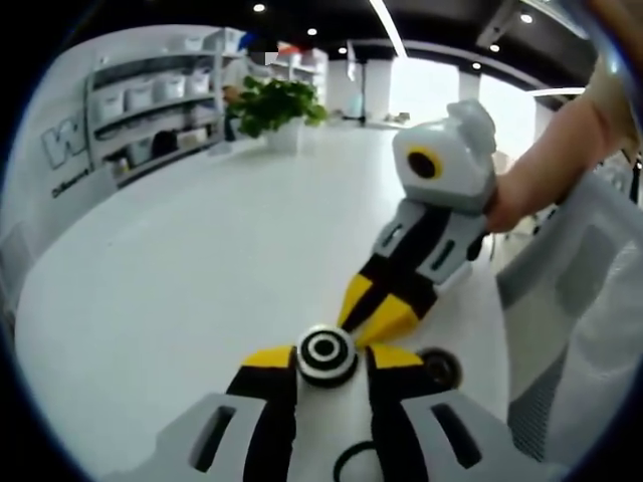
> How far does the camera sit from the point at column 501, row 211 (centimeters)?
It's about 13.5 cm away.
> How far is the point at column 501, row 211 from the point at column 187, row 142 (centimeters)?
247.9 cm or so.
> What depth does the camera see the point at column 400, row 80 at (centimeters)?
Close to 359.9 cm.
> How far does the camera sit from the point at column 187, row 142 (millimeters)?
Estimated at 1688 mm.
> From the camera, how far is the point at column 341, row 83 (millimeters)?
Its depth is about 3853 mm.
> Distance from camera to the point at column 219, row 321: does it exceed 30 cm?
no
